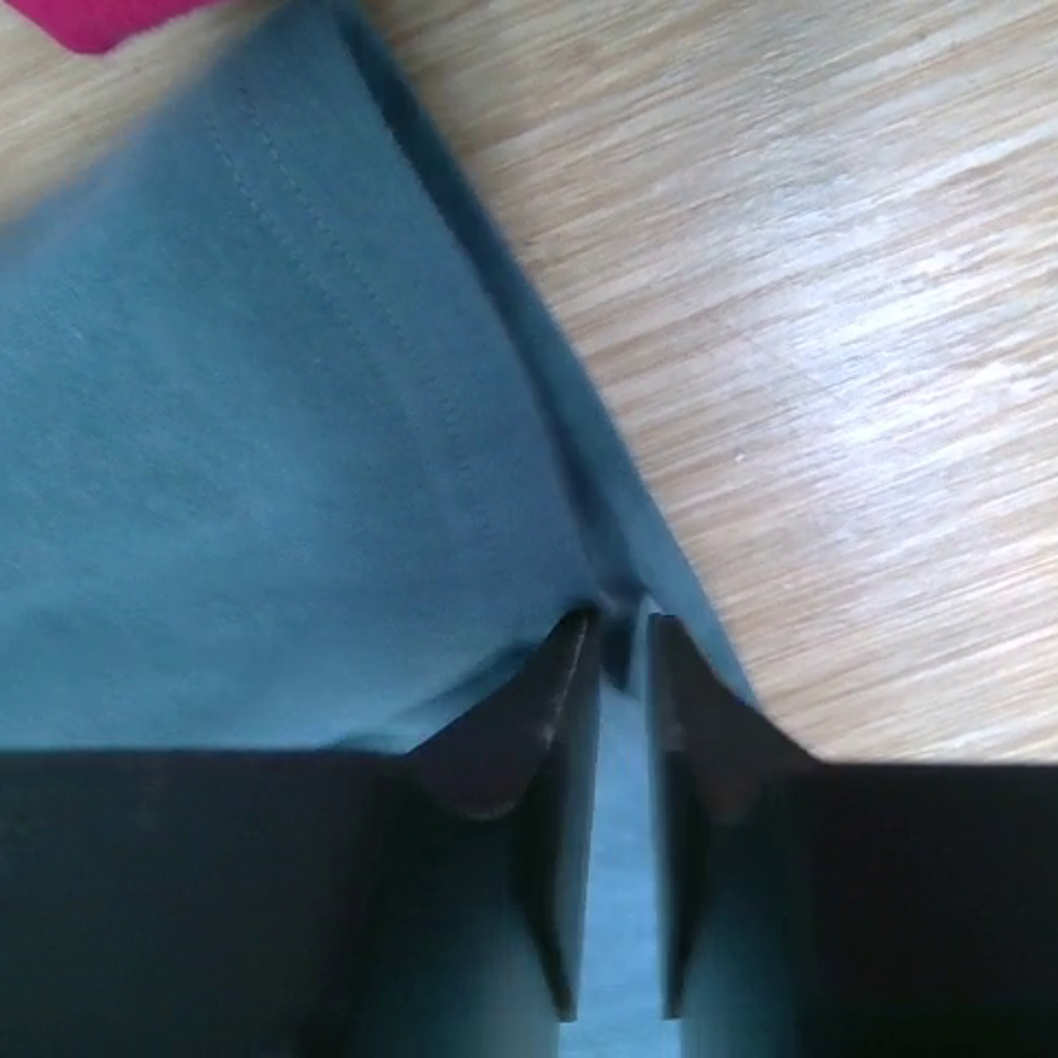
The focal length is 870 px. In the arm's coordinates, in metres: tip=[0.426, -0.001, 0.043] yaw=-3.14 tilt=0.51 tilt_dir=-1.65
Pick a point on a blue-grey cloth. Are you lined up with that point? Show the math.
Blue-grey cloth: at (281, 463)
Spot straight below the gripper: (615, 584)
Gap right in the image ≈ -0.058 m
Gap up in the image ≈ 0.027 m
Image right, in the arm's axes = (cos(yaw), sin(yaw)) = (cos(-3.14), sin(-3.14)) = (-1.000, -0.002)
Image up, in the arm's axes = (-sin(yaw), cos(yaw)) = (0.002, -1.000)
Move = gap right · image right + gap up · image up = -0.058 · (-1.000, -0.002) + 0.027 · (0.002, -1.000) = (0.058, -0.027) m
New position = tip + move = (0.426, -0.001) + (0.058, -0.027) = (0.484, -0.028) m
Length of the move = √(0.058² + (-0.027)²) = 0.064 m
Lined up (within 0.02 m)? 0.064 ≥ 0.02, so no
